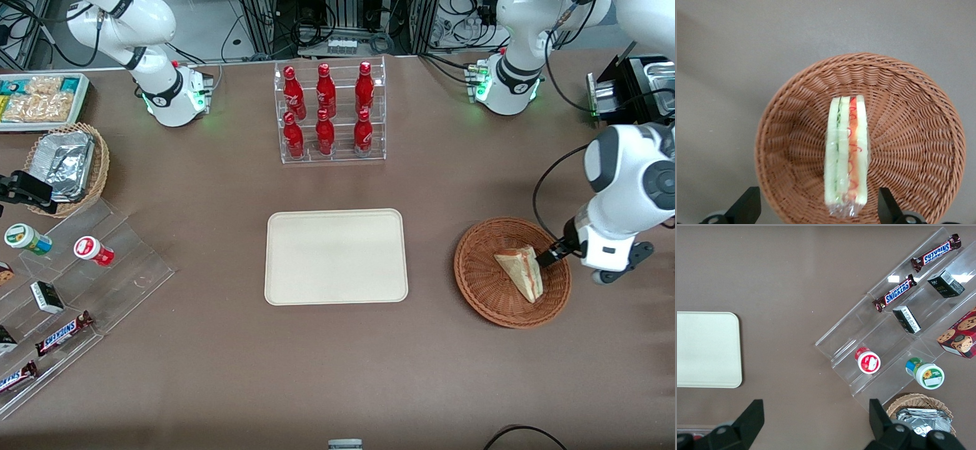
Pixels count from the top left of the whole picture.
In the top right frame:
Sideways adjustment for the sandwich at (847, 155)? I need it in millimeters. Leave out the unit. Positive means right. 26
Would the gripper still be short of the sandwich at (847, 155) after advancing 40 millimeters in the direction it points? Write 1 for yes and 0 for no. 1
